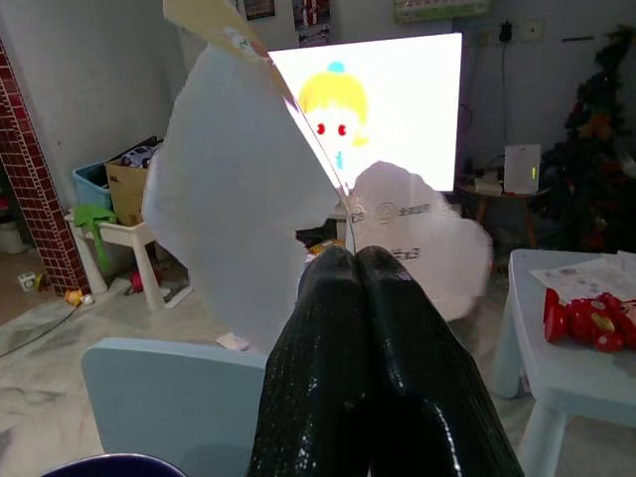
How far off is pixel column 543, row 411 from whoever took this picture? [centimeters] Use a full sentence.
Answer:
The camera sees pixel column 543, row 411 at a depth of 66.5cm.
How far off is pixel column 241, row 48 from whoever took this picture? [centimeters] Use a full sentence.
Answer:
The camera sees pixel column 241, row 48 at a depth of 11.6cm.
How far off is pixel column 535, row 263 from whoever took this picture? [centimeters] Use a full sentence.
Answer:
The camera sees pixel column 535, row 263 at a depth of 96.5cm.
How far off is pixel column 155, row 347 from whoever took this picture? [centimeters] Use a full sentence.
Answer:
The camera sees pixel column 155, row 347 at a depth of 49.3cm.
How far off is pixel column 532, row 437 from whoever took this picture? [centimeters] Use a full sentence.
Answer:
The camera sees pixel column 532, row 437 at a depth of 69.1cm.
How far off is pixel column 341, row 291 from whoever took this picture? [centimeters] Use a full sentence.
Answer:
The camera sees pixel column 341, row 291 at a depth of 7.0cm.
